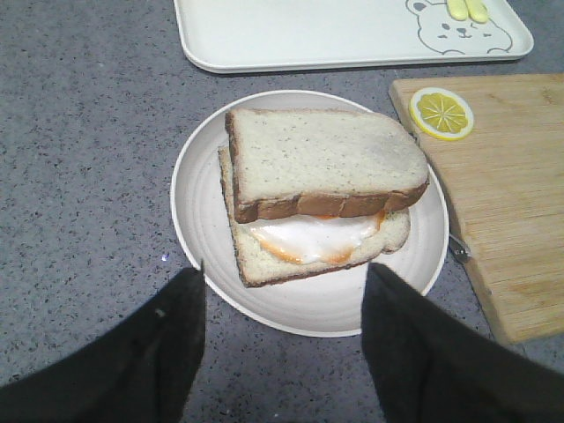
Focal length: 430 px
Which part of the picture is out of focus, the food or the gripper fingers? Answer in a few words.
The gripper fingers

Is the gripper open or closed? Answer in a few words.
It is open

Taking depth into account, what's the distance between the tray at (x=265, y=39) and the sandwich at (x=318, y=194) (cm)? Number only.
21.5

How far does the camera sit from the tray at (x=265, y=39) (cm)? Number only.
41.8

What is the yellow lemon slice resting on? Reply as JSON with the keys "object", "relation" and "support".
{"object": "lemon slice", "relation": "on", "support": "wooden board"}

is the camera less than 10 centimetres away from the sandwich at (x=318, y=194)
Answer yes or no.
no

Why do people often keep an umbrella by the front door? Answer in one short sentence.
So it is easy to grab on the way out when it rains.

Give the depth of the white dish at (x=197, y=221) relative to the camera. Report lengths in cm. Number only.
30.0

